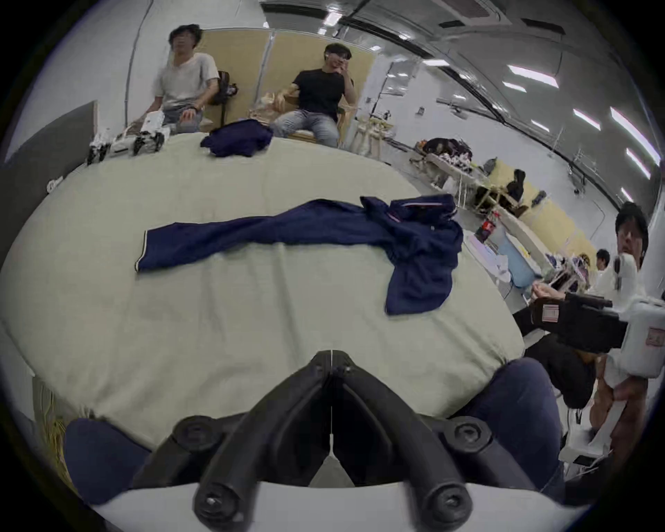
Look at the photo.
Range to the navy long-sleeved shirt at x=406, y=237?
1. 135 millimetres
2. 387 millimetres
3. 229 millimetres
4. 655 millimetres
2. 387 millimetres
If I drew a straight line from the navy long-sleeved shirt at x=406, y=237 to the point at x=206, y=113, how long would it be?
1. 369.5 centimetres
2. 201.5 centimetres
2. 201.5 centimetres
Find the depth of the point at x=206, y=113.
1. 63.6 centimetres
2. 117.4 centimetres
2. 117.4 centimetres
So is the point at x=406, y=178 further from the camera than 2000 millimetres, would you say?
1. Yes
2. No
1. Yes
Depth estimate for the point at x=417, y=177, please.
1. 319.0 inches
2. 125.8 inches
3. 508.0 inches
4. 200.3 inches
2. 125.8 inches
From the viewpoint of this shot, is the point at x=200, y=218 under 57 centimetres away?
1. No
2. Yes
2. Yes
